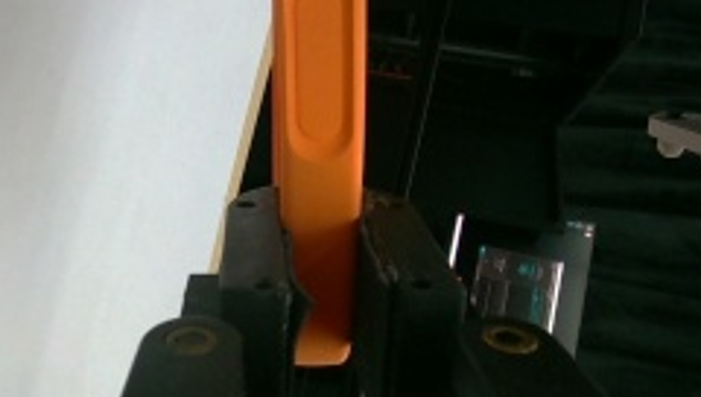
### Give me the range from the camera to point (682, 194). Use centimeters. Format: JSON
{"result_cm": 219.2}

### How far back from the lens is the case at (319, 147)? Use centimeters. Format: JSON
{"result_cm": 9.2}

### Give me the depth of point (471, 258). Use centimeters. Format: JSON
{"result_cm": 168.6}

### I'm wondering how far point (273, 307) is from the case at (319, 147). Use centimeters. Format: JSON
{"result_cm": 2.6}

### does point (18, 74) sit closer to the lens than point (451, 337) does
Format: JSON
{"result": false}

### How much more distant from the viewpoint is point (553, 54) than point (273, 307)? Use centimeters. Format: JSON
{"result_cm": 185.7}

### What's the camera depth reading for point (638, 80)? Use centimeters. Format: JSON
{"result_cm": 221.7}

